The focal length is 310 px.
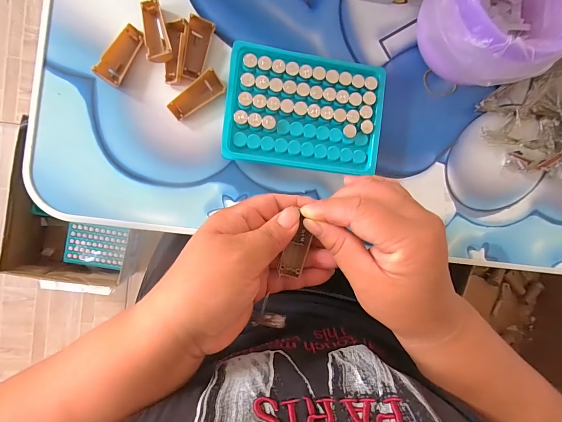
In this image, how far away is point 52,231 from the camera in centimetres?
74.0

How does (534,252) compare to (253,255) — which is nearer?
(253,255)

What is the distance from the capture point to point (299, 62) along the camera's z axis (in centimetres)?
26.2

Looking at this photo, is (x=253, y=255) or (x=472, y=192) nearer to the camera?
(x=253, y=255)

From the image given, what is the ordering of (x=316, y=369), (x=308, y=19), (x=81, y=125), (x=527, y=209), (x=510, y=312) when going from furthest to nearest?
(x=510, y=312)
(x=527, y=209)
(x=308, y=19)
(x=81, y=125)
(x=316, y=369)

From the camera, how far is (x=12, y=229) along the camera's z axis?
0.62 meters

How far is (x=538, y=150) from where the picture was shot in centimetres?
31.5

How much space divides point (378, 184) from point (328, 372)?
0.13 meters

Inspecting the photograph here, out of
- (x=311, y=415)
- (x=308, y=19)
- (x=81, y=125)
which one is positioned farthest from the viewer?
(x=308, y=19)

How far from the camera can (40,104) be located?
25.2 centimetres

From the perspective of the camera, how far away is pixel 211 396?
178 millimetres

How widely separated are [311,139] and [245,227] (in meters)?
0.11

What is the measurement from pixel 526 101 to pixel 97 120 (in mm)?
390

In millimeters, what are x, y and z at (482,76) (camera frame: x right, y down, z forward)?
(156, -104, 244)

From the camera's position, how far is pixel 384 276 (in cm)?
19.3

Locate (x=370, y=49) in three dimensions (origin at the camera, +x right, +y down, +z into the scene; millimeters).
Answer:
(84, -151, 293)

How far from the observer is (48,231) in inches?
28.87

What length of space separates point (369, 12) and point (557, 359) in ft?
2.18

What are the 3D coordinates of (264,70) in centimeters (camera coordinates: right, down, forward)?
(-1.3, -11.6, 26.1)

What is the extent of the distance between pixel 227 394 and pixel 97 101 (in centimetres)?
24.3

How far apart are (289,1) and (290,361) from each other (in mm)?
295

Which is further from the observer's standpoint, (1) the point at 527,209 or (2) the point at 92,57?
(1) the point at 527,209

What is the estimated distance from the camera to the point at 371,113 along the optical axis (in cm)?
27.1
